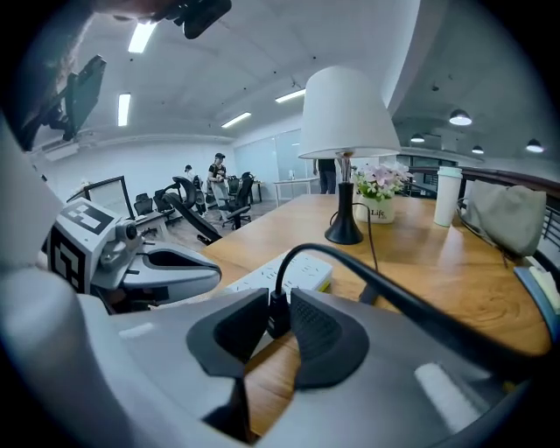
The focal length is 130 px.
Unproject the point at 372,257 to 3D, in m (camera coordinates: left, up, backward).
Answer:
(-0.182, -0.065, -0.224)

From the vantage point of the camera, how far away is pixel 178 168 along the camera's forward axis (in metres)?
3.598

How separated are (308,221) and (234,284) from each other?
329 millimetres

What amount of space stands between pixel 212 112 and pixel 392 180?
5480mm

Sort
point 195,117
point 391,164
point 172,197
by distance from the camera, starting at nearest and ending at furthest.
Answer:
point 391,164, point 172,197, point 195,117

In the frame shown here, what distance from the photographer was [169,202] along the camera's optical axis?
484 millimetres

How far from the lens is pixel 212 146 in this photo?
4.361 m

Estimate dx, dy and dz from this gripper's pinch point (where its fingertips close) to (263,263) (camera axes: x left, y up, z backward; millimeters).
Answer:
(24, -27, -153)

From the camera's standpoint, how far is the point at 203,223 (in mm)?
560

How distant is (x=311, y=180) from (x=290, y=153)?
1788mm

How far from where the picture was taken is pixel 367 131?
0.143 m

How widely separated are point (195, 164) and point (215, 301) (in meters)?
5.367

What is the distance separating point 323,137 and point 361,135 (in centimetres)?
5.7

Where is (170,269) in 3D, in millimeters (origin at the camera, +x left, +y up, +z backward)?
(111, -47, -108)

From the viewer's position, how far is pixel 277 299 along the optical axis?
98 mm

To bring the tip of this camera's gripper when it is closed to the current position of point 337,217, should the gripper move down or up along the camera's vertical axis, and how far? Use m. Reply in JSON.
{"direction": "up", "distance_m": 0.070}

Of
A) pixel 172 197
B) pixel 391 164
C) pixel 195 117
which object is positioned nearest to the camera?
pixel 391 164

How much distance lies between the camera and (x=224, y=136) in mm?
4402

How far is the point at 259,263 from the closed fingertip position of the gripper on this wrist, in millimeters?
160

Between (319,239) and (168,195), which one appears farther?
(168,195)

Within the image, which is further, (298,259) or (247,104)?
(247,104)

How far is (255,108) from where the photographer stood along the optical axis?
3635 mm

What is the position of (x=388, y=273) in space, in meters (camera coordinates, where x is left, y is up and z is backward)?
(-0.185, -0.083, -0.178)

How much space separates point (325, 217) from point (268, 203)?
161.00 inches

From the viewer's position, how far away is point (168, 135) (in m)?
2.982

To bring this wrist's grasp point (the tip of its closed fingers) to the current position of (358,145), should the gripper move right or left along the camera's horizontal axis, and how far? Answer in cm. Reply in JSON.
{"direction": "right", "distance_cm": 11.6}

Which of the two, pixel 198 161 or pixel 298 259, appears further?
pixel 198 161
